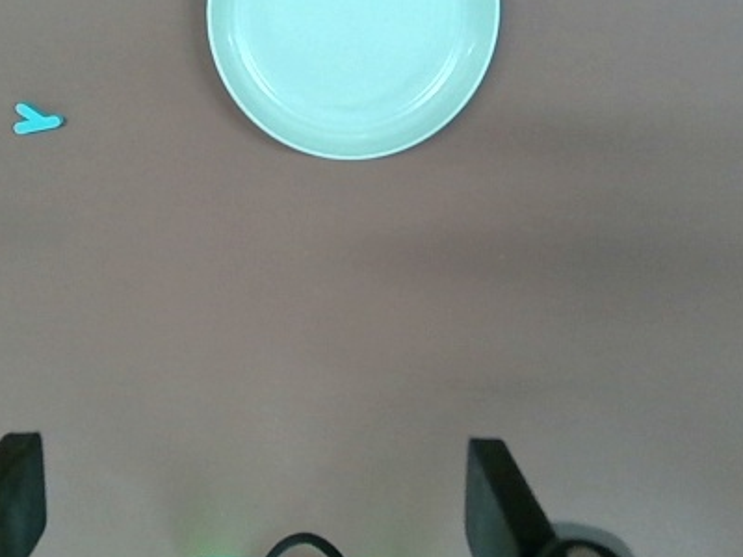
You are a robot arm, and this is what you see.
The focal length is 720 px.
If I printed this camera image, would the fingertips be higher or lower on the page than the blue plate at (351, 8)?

In the camera image, the fingertips appear lower than the blue plate at (351, 8).

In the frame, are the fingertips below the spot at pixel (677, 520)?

No.

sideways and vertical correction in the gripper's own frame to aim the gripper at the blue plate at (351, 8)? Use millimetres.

You'd move 44 millimetres to the right and 148 millimetres up.

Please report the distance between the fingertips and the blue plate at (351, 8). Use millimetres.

It measures 392 millimetres.

